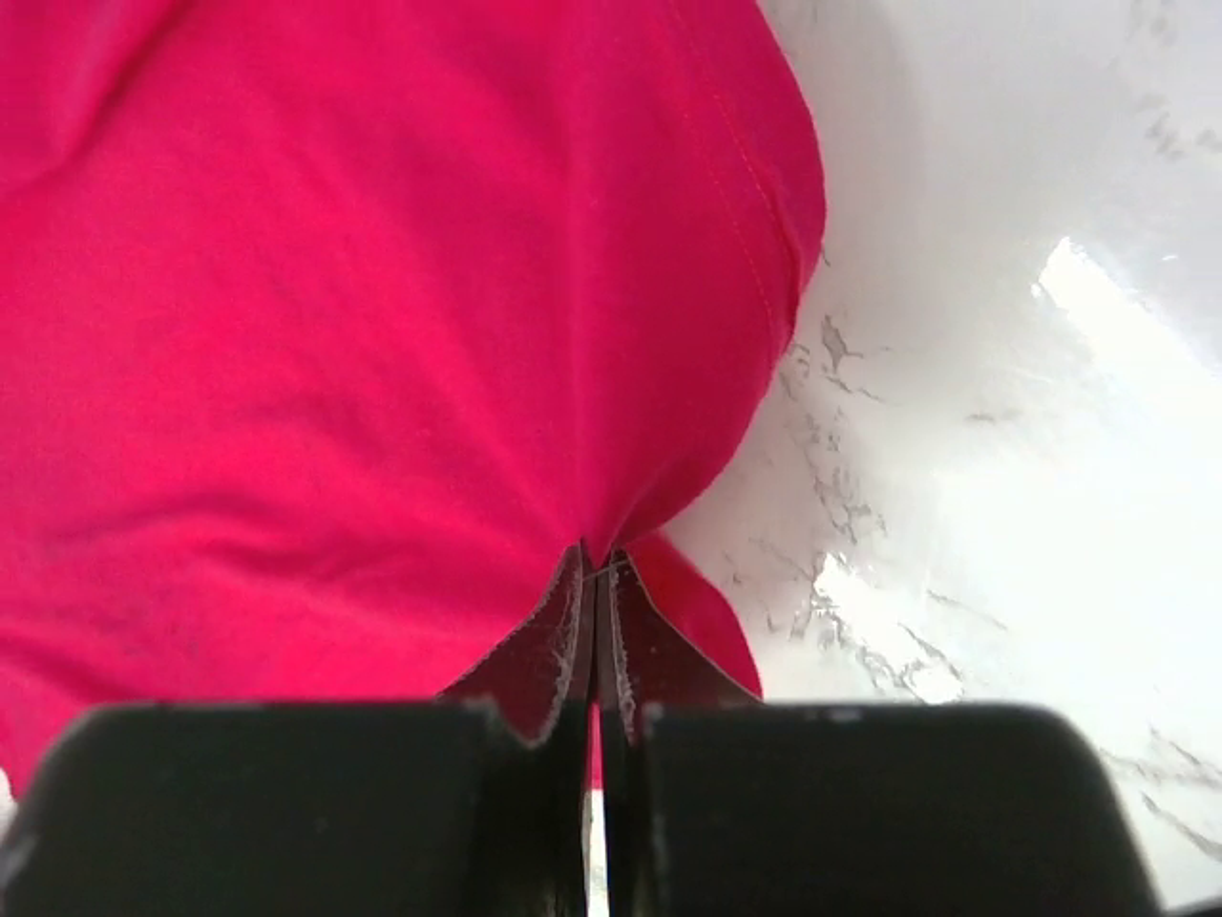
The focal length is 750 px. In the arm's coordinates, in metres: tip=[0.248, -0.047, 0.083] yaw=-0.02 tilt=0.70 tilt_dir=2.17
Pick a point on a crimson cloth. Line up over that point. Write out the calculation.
Crimson cloth: at (401, 297)
Going straight down, the gripper lands at: (648, 520)
Error right in the picture ≈ -0.095 m
Error up in the picture ≈ 0.044 m
Picture right, in the arm's axes = (cos(yaw), sin(yaw)) = (cos(-0.02), sin(-0.02)) = (1.000, -0.020)
Picture up, in the arm's axes = (-sin(yaw), cos(yaw)) = (0.020, 1.000)
Move = error right × picture right + error up × picture up = -0.095 × (1.000, -0.020) + 0.044 × (0.020, 1.000) = (-0.094, 0.046) m
Target = tip + move = (0.248, -0.047) + (-0.094, 0.046) = (0.154, -0.001) m
Distance to move = √((-0.094)² + 0.046²) = 0.105 m
Lined up to begin with (within 0.02 m)? 0.105 ≥ 0.02, so no
